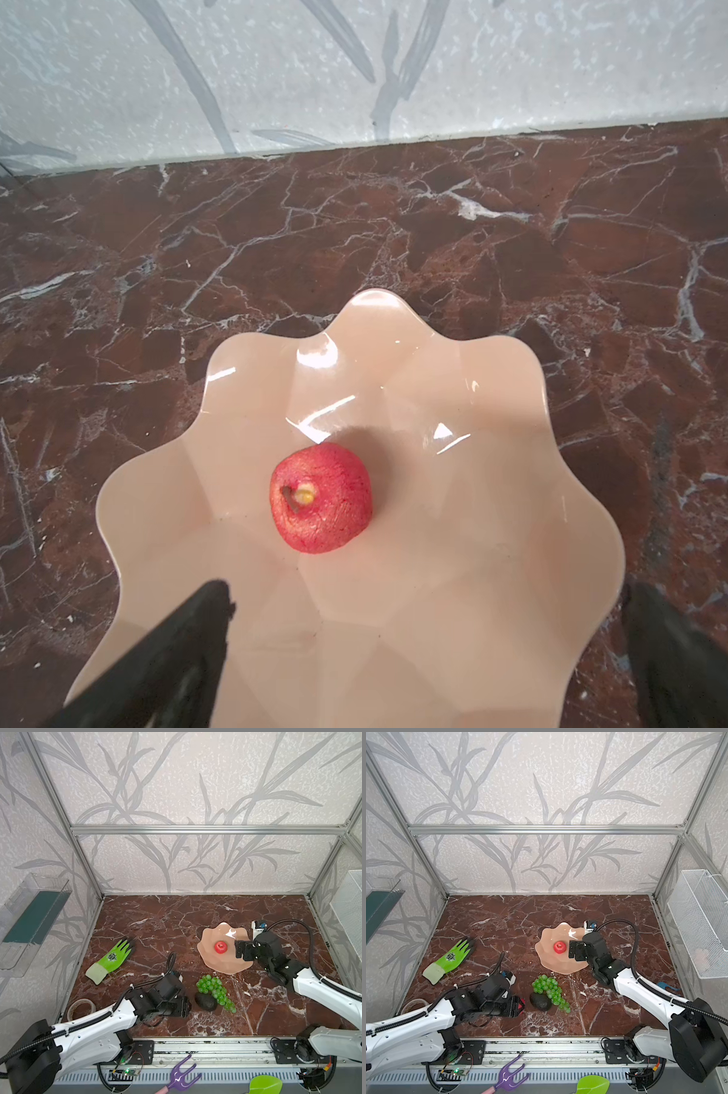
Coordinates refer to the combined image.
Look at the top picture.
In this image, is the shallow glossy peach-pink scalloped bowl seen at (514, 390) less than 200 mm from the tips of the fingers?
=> Yes
